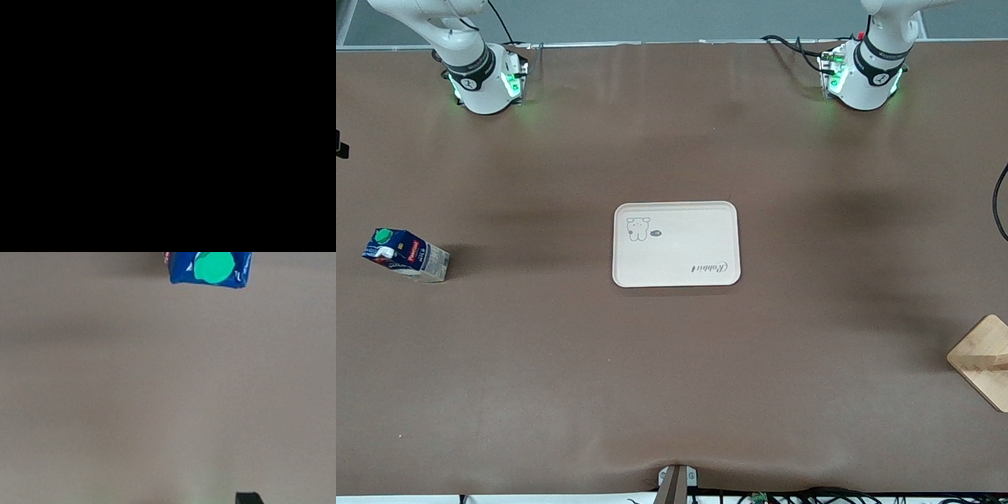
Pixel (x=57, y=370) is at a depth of 64 cm.
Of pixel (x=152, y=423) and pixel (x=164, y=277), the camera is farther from pixel (x=152, y=423).
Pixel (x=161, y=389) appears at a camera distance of 65 cm.
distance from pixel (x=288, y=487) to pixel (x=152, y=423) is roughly 23 cm
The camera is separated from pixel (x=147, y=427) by 68 cm.
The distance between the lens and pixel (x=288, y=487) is 73 cm.
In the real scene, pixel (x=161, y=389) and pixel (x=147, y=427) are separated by 6 cm, point to point.
